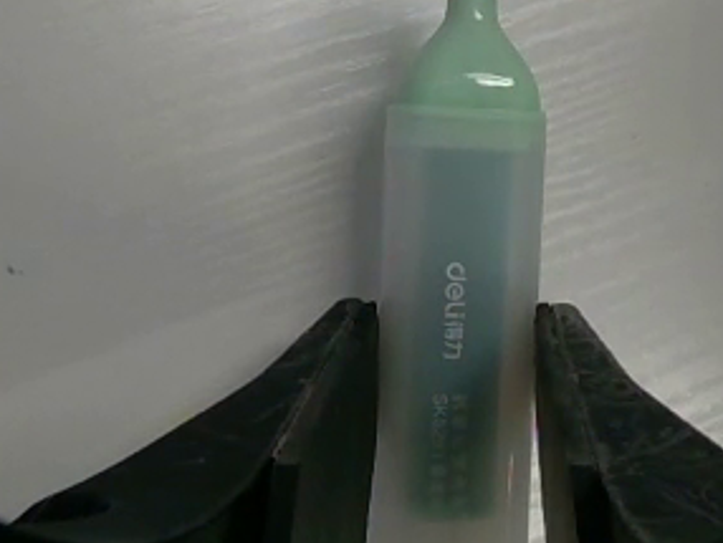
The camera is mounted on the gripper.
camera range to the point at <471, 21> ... 14.0 centimetres
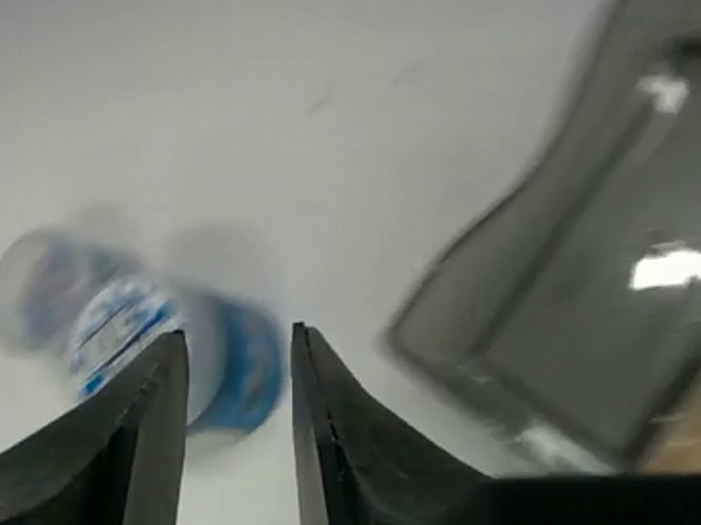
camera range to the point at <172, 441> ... 12.2 centimetres
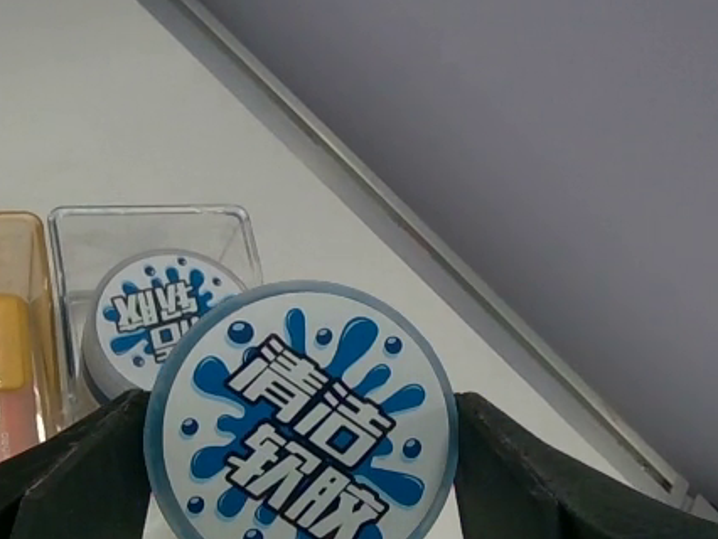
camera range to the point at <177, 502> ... 12.1 centimetres
